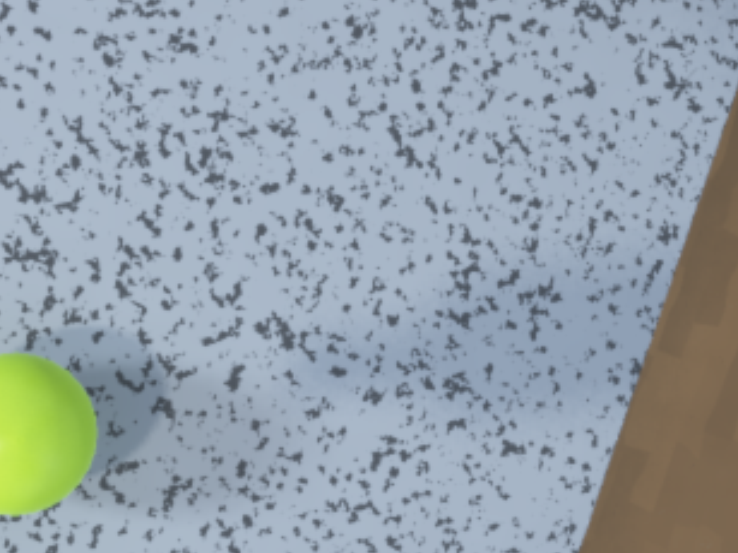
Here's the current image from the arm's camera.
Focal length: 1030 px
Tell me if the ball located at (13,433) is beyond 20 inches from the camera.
no

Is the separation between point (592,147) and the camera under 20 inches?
yes

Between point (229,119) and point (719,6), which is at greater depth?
point (719,6)

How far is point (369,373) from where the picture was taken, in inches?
approximately 12.7 inches

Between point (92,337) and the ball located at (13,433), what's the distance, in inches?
approximately 2.2 inches

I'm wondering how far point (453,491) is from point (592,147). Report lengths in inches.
approximately 4.8 inches

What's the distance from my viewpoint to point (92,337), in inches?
approximately 11.5 inches

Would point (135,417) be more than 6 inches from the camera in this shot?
yes

